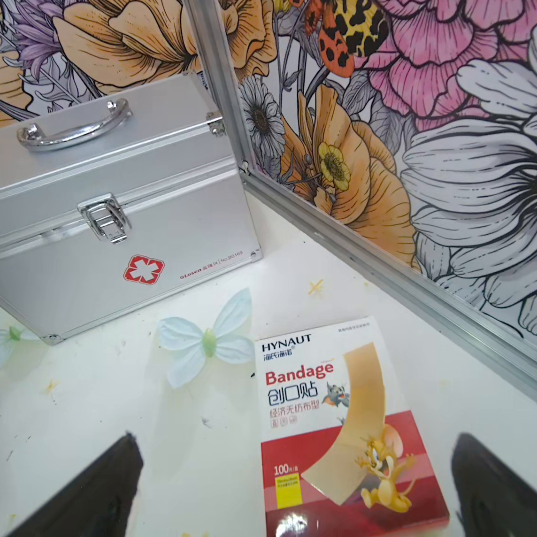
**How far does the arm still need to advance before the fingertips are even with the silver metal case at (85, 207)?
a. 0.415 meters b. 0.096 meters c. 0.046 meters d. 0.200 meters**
d

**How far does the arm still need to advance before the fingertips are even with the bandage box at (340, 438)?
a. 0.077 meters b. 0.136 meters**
a

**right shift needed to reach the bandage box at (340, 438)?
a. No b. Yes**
b

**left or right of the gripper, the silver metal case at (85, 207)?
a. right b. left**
b

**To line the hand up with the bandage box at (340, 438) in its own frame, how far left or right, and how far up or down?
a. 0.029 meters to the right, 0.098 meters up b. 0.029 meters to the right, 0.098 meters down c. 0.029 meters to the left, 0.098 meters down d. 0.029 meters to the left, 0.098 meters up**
b

